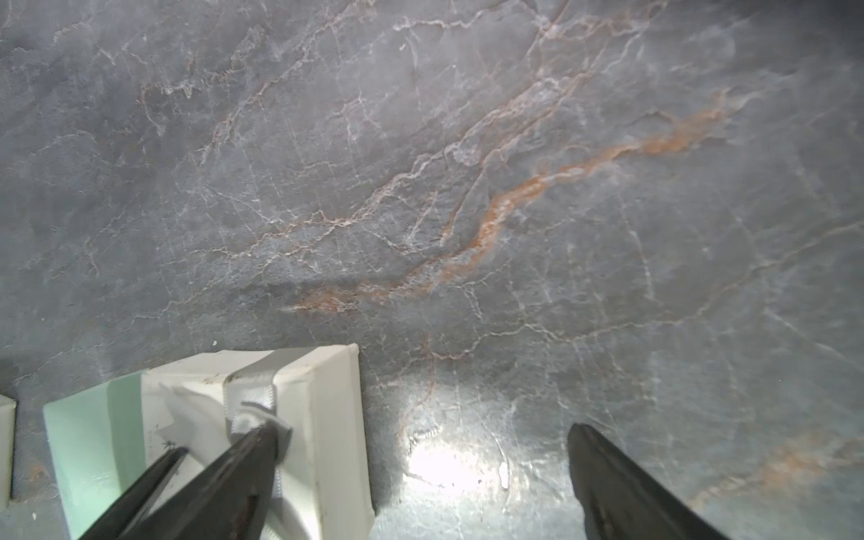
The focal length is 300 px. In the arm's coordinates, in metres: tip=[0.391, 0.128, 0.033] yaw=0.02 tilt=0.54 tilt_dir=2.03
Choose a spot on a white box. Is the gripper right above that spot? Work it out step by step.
White box: at (322, 467)
Spot straight below the gripper: (441, 407)
Offset right in the picture ≈ -0.031 m
Offset up in the picture ≈ -0.008 m
Picture right, in the arm's axes = (cos(yaw), sin(yaw)) = (cos(0.02), sin(0.02)) = (1.000, 0.020)
Picture up, in the arm's axes = (-sin(yaw), cos(yaw)) = (-0.020, 1.000)
Move = offset right × picture right + offset up × picture up = -0.031 × (1.000, 0.020) + (-0.008) × (-0.020, 1.000) = (-0.031, -0.009) m
Target = tip + move = (0.391, 0.128) + (-0.031, -0.009) = (0.360, 0.119) m
Distance to move = √((-0.031)² + (-0.009)²) = 0.032 m
Lined up (within 0.02 m)? 0.032 ≥ 0.02, so no
